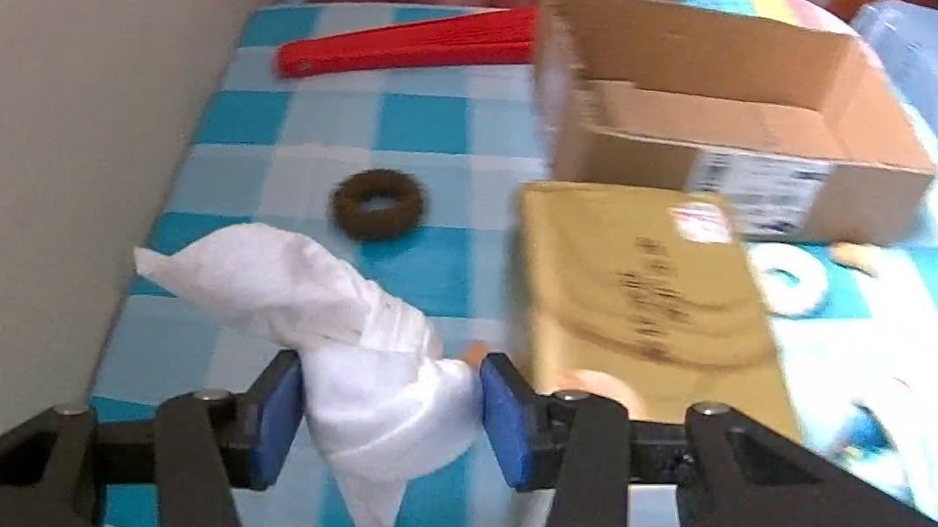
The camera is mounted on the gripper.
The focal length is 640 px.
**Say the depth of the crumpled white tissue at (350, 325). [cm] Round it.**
14cm

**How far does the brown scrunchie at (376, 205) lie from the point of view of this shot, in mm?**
325mm

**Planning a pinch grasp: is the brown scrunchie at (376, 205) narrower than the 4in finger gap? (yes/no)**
yes

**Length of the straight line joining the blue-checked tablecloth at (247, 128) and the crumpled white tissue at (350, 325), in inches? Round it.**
10in

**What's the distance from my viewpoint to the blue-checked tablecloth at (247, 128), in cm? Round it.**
38cm

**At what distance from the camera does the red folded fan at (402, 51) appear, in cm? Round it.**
42cm

